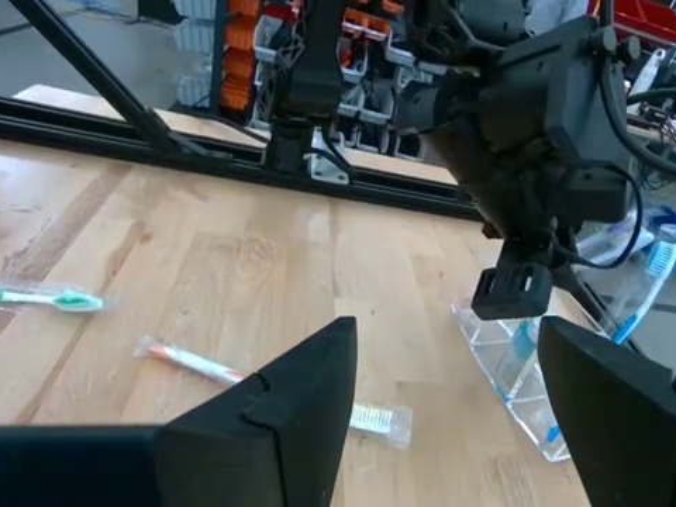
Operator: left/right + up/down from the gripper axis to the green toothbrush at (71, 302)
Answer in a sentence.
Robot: It's 25.8 cm to the left and 9.4 cm down.
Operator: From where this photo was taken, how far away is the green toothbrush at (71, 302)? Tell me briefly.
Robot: About 33.4 cm from the camera.
